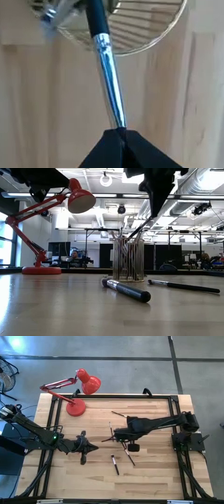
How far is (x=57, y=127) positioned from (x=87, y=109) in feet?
0.101

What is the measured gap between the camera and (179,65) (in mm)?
299

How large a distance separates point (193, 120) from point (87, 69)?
123mm

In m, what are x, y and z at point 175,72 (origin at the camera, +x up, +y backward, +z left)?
(0.011, -0.299, -0.058)

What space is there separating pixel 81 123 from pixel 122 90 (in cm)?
4.7

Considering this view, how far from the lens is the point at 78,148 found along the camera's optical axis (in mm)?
285

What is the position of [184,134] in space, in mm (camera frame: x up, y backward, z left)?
(-51, -321, -72)

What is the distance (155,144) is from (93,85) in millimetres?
91

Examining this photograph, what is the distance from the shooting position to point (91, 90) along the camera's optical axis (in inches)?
10.85

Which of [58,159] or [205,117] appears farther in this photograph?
[205,117]

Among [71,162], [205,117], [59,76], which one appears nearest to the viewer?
[59,76]

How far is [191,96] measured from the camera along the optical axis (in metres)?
0.312

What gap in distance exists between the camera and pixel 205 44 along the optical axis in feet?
0.992

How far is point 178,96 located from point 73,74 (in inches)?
4.16

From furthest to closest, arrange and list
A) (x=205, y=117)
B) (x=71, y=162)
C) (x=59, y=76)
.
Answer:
(x=205, y=117) → (x=71, y=162) → (x=59, y=76)

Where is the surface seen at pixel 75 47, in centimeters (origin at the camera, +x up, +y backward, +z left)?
(3.0, -26.2, 3.1)

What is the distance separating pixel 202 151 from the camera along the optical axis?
1.094ft

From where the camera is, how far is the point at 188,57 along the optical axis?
0.300 meters

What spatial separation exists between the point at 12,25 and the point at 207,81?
189 millimetres

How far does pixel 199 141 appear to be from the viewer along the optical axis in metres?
0.329

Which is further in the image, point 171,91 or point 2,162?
point 171,91

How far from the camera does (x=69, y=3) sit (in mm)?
159
